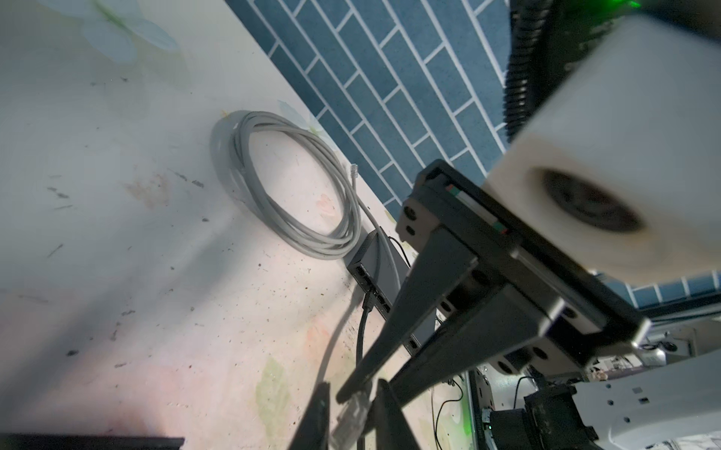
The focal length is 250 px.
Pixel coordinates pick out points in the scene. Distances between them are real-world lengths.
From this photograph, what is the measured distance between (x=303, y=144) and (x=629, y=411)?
0.502m

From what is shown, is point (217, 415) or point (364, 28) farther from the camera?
point (364, 28)

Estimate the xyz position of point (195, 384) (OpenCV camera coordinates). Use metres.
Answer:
(-0.095, 0.080, 0.155)

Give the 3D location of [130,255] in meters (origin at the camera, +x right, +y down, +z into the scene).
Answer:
(-0.138, 0.006, 0.158)

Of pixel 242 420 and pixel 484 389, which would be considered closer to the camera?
pixel 242 420

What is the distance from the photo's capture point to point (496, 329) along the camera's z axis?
0.283 ft

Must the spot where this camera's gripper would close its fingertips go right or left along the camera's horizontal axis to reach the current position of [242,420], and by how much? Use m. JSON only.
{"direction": "left", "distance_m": 0.070}

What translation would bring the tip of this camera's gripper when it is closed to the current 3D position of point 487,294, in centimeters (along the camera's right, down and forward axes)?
(5.1, -3.4, -0.1)

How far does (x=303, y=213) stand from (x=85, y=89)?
0.190 meters

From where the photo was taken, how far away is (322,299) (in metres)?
0.264

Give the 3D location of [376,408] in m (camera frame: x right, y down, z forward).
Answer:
(0.009, 0.052, 0.087)

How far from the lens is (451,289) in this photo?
9.7 centimetres

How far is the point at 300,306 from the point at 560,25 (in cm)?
23.1

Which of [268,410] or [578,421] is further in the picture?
[578,421]

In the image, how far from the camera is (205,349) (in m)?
0.167

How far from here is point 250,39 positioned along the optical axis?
0.376 metres

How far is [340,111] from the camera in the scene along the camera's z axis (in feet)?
1.583

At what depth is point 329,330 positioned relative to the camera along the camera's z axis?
0.254m

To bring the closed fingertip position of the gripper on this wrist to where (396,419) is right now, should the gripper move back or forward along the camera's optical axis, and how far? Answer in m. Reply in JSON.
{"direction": "back", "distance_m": 0.022}

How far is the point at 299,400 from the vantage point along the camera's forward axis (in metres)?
0.201

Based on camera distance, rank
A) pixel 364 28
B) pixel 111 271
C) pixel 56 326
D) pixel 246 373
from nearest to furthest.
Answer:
1. pixel 56 326
2. pixel 111 271
3. pixel 246 373
4. pixel 364 28

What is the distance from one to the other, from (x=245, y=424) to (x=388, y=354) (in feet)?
0.409

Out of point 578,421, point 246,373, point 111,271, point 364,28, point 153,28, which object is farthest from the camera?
point 364,28

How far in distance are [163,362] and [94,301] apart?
1.88 inches

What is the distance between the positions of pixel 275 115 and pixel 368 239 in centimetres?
19.8

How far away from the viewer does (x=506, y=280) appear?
0.090 m

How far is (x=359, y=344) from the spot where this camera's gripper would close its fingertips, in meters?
0.166
